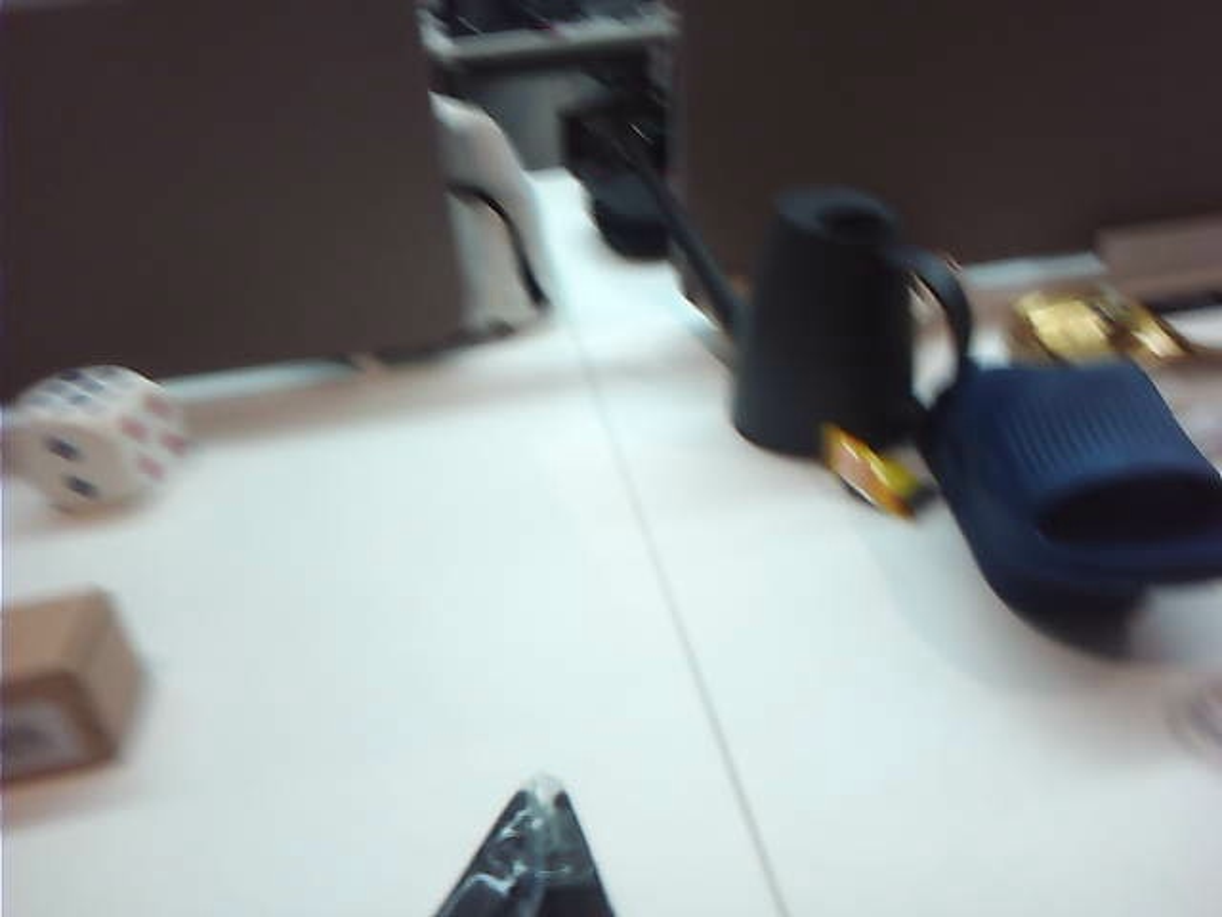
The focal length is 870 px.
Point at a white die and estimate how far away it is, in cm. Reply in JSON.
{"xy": [104, 438], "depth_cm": 61.2}
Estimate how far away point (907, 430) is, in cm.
63.4
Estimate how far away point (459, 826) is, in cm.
38.6
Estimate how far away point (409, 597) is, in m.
0.529
